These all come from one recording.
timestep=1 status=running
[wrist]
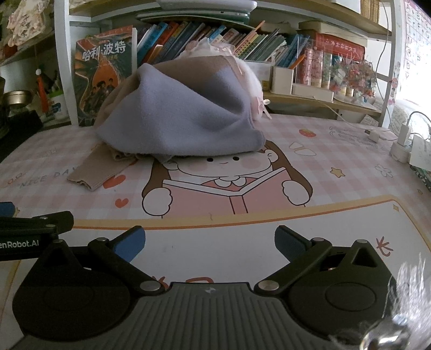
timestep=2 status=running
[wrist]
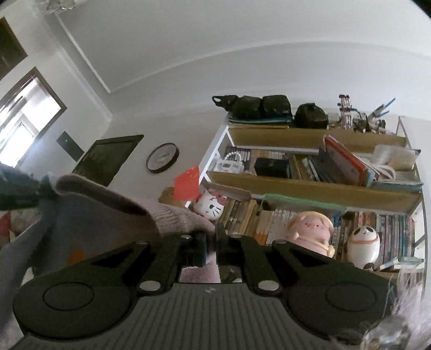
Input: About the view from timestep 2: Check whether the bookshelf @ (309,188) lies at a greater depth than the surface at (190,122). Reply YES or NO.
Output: NO
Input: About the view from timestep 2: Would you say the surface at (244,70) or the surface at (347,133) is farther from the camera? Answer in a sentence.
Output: I'd go with the surface at (244,70).
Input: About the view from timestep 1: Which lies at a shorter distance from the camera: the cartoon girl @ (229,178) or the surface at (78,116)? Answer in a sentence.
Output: The cartoon girl @ (229,178) is closest.
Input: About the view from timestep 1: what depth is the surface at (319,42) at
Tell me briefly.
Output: Roughly 0.414 m.
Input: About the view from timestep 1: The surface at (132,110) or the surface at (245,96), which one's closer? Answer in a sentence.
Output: The surface at (132,110) is nearer.
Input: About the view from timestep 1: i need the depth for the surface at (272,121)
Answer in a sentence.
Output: That's 0.413 m.
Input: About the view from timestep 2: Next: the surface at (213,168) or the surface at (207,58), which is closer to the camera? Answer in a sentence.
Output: The surface at (213,168) is nearer.
